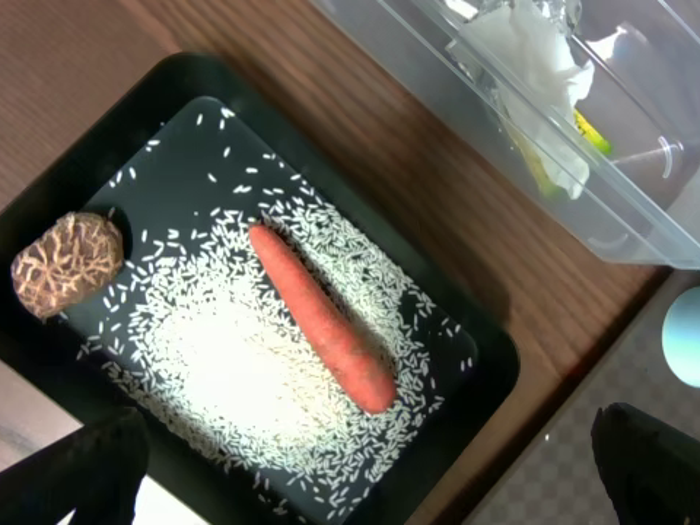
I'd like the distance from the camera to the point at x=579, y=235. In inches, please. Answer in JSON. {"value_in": 12.7}
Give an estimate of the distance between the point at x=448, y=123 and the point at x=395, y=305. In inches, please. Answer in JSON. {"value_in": 5.0}
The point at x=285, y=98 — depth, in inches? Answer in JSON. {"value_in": 12.0}
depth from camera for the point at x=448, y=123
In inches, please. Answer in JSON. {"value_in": 12.3}
